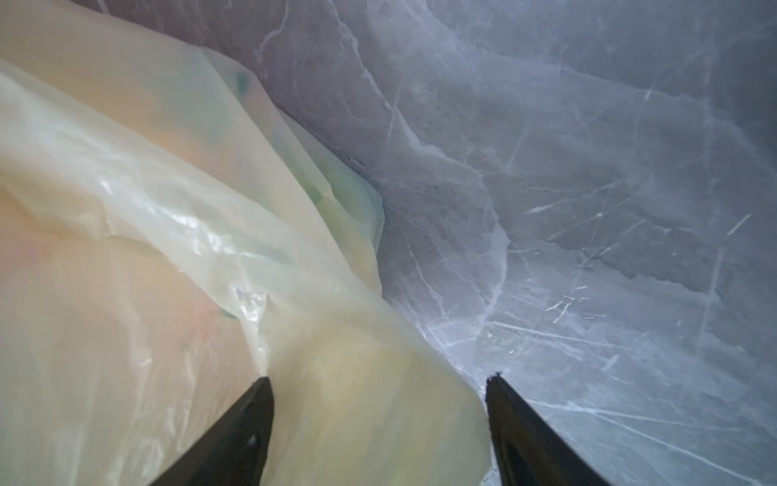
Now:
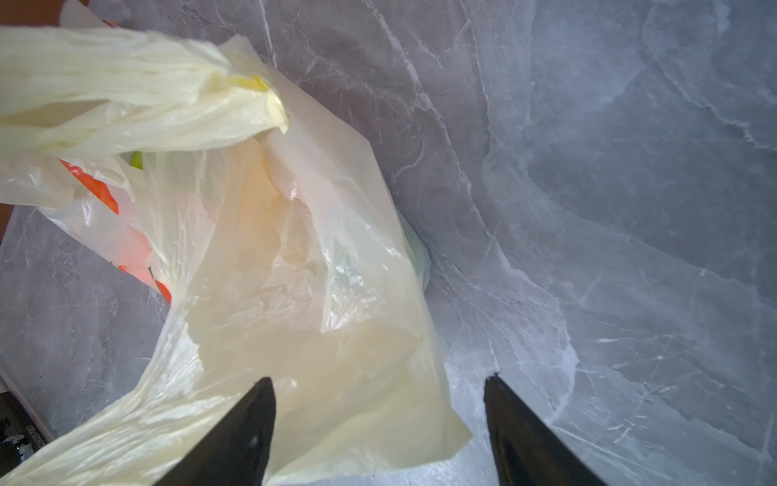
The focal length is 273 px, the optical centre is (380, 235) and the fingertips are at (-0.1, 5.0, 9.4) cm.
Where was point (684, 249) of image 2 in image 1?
[626, 68]
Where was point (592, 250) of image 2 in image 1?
[516, 96]
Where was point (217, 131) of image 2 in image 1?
out of view
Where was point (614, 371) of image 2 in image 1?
[550, 243]
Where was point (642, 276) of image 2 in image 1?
[576, 117]
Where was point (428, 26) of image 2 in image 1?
out of view
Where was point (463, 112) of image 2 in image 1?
out of view
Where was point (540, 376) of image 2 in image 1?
[469, 269]
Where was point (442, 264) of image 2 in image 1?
[339, 161]
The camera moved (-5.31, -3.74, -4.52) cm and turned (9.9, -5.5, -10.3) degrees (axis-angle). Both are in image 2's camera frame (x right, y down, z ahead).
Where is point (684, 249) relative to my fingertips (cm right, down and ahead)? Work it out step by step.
Same point in image 1: (626, 68)
Lens distortion: small, but non-square pixels can throw off triangulation
Depth ≈ 17.2 cm
Right of the camera = (x - centre x) · depth / focal length = (684 - 380) · 17.2 / 273 = 19.2 cm
Down from the camera = (y - centre y) · depth / focal length = (249 - 235) · 17.2 / 273 = 0.9 cm
From the fingertips = (right, down, depth) - fingertips = (19.2, 0.9, 17.2) - (-0.1, 5.0, 9.4) = (19.3, -4.1, 7.8) cm
Between the fingers? no
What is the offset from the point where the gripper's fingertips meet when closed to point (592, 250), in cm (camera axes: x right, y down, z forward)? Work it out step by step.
Same point in image 1: (516, 96)
Lens distortion: small, but non-square pixels can throw off triangulation
Depth ≈ 18.7 cm
Right of the camera = (x - centre x) · depth / focal length = (592 - 380) · 18.7 / 273 = 14.5 cm
Down from the camera = (y - centre y) · depth / focal length = (250 - 235) · 18.7 / 273 = 1.0 cm
From the fingertips = (right, down, depth) - fingertips = (14.5, 1.0, 18.7) - (-0.1, 5.0, 9.4) = (14.6, -4.0, 9.3) cm
Between the fingers? no
